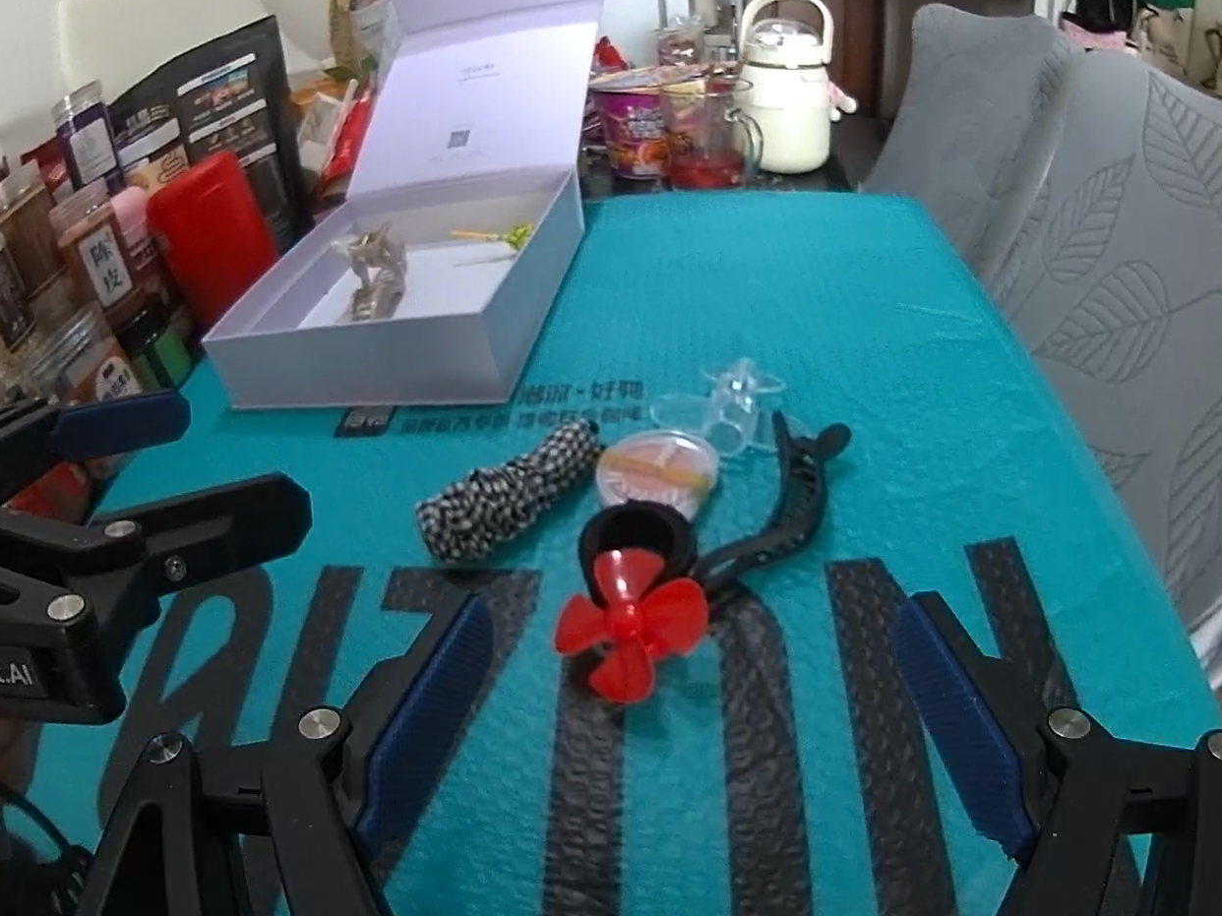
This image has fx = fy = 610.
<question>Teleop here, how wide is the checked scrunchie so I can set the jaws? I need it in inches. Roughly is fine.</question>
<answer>around 1 in</answer>
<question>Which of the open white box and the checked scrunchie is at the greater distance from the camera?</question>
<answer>the open white box</answer>
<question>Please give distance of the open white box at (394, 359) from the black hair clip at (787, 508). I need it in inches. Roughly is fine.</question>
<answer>around 9 in</answer>
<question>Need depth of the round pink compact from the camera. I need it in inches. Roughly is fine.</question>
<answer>around 10 in</answer>
